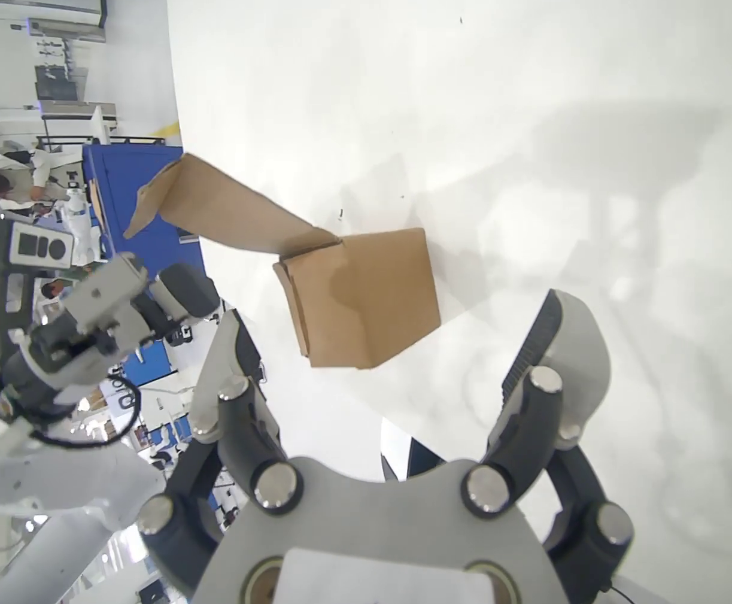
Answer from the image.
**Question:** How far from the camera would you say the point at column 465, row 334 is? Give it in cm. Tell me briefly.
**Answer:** Maybe 21.7 centimetres.

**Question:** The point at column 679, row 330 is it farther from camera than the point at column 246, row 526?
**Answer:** Yep.

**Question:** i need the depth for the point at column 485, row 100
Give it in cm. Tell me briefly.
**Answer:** It's roughly 16.2 centimetres from the lens.

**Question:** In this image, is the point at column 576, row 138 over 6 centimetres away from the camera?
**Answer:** Yep.

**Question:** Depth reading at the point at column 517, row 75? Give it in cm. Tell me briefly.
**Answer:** The camera is 14.6 centimetres from the point at column 517, row 75.

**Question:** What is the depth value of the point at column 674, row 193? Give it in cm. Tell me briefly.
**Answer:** Roughly 11.6 centimetres.

